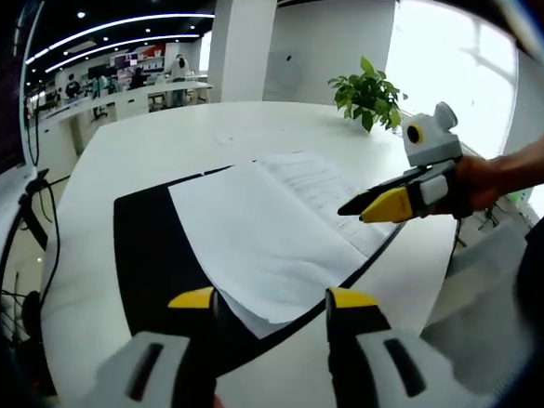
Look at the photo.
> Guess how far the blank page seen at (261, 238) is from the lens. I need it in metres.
0.258 m.
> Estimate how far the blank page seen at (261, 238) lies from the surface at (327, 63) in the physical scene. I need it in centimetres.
302.6 cm.
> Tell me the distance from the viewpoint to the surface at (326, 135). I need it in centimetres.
69.2 cm.
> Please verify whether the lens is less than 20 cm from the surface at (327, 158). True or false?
False.
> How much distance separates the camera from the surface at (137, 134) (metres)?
0.534 m.
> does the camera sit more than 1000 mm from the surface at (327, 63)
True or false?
True.
